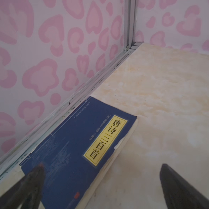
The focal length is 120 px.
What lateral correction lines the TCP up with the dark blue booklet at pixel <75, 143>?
Left: 4.4 cm
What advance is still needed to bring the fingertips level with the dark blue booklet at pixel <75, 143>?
9.4 cm
